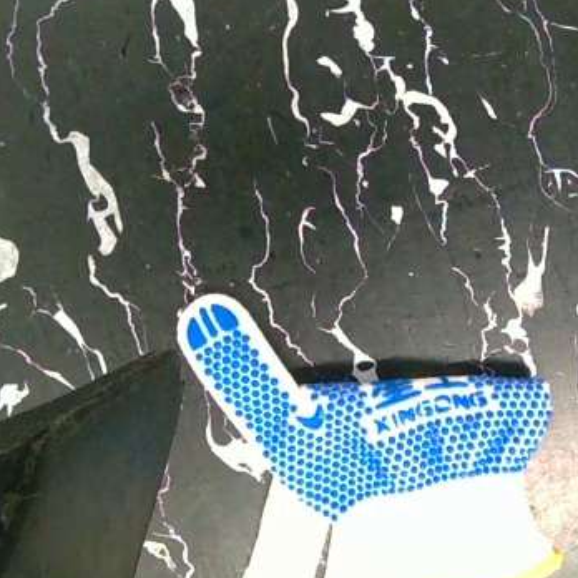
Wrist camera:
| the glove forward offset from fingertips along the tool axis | 3 centimetres |
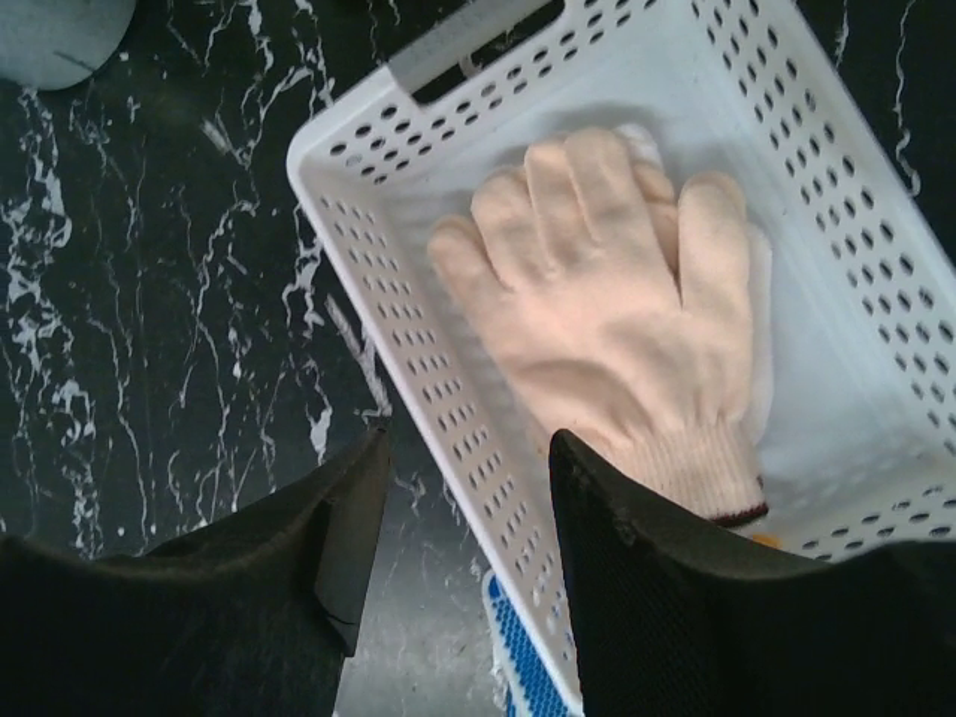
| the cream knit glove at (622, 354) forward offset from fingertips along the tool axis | 11 centimetres |
